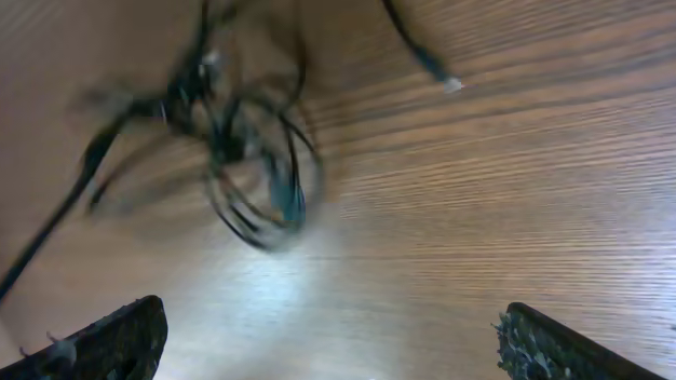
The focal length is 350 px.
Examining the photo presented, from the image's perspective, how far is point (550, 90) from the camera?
153mm

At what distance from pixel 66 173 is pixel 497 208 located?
1.414 ft

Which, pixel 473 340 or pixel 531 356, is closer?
pixel 531 356

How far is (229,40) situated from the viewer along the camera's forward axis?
223mm

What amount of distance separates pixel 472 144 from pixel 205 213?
0.711ft

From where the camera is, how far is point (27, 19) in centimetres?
31.8

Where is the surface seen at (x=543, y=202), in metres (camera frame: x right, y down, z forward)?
(0.100, 0.006, 0.170)

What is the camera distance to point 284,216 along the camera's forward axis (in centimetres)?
25.2

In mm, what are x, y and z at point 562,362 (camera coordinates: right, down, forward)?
(45, 35, 71)

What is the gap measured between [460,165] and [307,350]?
20.4cm

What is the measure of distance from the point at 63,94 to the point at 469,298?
0.395 m

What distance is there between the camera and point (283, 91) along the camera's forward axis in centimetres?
21.7

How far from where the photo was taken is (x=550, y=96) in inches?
6.06

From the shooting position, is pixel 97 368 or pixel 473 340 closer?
pixel 97 368

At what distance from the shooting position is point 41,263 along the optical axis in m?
0.509

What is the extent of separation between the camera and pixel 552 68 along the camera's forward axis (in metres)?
0.150

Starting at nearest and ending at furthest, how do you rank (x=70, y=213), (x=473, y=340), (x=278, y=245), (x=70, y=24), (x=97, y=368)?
(x=97, y=368) < (x=473, y=340) < (x=278, y=245) < (x=70, y=24) < (x=70, y=213)

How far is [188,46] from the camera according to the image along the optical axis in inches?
9.45

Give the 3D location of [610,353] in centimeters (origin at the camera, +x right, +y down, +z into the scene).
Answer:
(5.1, 3.1, 6.6)

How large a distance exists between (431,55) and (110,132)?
0.292m

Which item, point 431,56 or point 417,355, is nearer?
point 431,56

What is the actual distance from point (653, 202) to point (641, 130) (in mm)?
32

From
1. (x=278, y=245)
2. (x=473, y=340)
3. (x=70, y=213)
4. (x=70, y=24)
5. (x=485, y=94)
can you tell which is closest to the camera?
(x=485, y=94)
